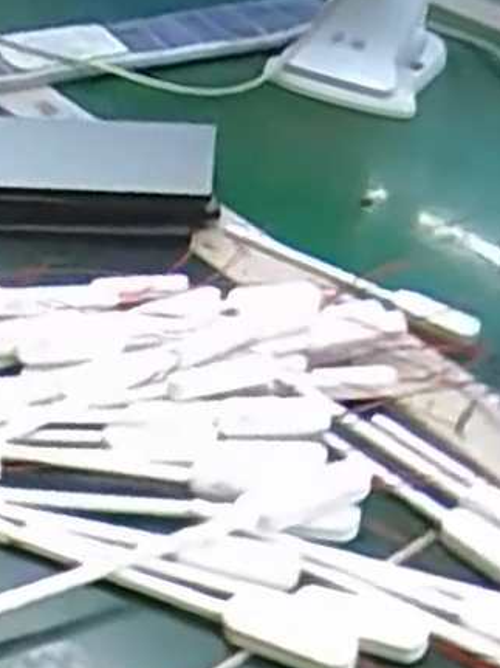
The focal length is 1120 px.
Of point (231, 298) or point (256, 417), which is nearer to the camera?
point (256, 417)

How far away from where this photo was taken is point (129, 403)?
17.87 inches

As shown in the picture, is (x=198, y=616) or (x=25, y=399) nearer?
(x=198, y=616)

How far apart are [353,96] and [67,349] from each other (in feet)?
1.08

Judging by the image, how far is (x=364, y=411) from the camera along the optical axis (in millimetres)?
461

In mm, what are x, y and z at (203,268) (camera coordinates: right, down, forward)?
(-23, -32, 547)

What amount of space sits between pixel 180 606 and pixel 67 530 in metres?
0.05

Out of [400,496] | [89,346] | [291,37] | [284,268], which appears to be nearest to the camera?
[400,496]

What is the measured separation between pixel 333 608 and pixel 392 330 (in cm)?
14.5

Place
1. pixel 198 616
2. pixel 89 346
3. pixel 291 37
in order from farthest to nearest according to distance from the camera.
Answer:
pixel 291 37 > pixel 89 346 > pixel 198 616

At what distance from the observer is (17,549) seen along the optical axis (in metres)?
0.41

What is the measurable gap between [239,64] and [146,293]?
303mm

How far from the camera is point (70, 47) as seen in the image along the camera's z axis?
73.7 cm

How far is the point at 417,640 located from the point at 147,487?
114 millimetres

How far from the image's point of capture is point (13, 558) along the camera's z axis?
1.336ft

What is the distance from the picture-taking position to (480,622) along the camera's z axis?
38.5 cm

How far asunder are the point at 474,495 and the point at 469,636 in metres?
0.06

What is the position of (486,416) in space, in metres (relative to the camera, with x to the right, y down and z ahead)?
(0.101, 0.034, 0.485)

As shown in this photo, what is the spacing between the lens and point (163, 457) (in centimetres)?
44.1

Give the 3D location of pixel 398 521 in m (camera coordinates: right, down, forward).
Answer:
(0.055, 0.068, 0.422)

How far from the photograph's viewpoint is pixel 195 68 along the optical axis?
2.529 feet

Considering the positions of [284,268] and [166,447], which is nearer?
[166,447]

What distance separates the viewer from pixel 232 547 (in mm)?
405
